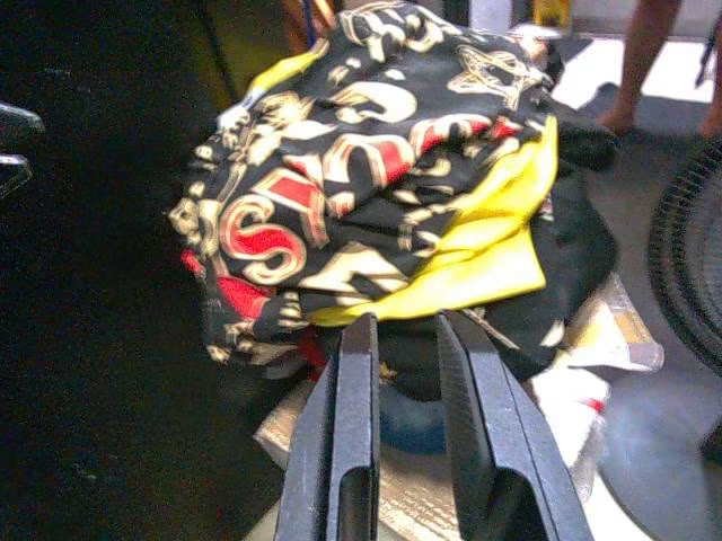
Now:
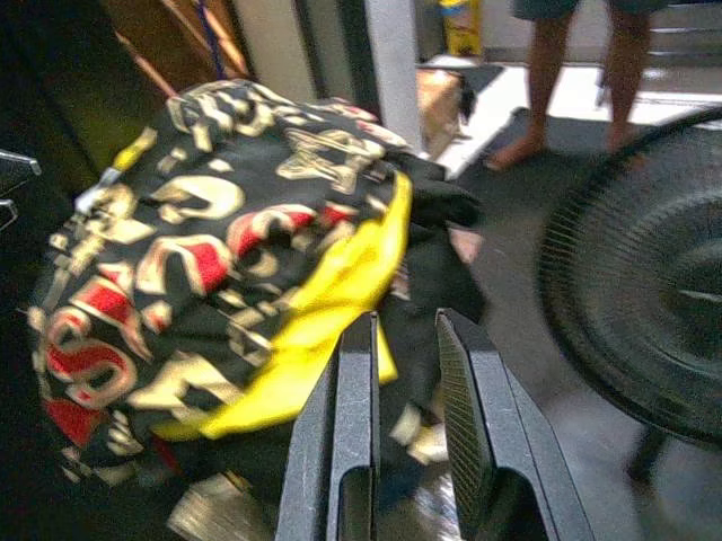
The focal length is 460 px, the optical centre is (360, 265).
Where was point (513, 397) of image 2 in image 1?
on the gripper
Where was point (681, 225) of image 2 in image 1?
out of view
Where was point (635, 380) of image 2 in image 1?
out of view
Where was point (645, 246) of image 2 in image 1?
out of view
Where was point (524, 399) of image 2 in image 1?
on the gripper
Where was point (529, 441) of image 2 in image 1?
on the gripper
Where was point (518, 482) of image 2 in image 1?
on the gripper
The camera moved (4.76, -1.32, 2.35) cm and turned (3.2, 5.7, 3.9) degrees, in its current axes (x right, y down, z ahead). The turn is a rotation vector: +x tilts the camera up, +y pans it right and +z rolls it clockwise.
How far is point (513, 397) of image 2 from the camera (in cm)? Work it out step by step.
In image 1: it moves with the camera, so can't triangulate
Depth ≈ 7.7 cm
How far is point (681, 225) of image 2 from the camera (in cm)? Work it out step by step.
In image 1: out of view, so can't triangulate
Depth ≈ 42.1 cm
